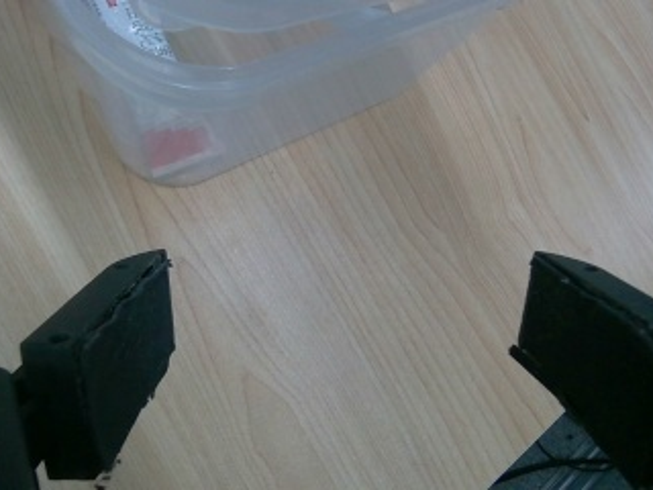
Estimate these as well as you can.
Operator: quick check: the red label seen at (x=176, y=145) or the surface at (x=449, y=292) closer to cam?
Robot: the red label seen at (x=176, y=145)
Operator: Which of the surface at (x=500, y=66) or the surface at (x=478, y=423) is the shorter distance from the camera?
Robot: the surface at (x=478, y=423)
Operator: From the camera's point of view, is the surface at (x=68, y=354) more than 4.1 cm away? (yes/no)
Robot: yes
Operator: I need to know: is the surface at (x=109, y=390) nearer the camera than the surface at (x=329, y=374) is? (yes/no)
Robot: yes
